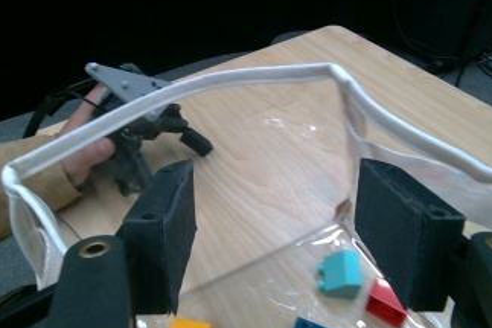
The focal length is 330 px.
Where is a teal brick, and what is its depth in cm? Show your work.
Pixel: (340, 273)
Edge pixels: (340, 250), (340, 298)
Span in the image = 298 - 250 = 48 px
True span ≈ 4.1 cm
Depth = focal length · true span / span in the image = 330 · 4.1 / 48 = 28.2 cm
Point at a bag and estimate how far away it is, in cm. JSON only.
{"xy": [291, 130], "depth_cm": 44.9}
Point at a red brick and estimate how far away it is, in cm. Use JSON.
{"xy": [384, 301], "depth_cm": 26.0}
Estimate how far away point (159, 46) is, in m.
1.320
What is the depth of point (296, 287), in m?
0.305
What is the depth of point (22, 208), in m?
0.154
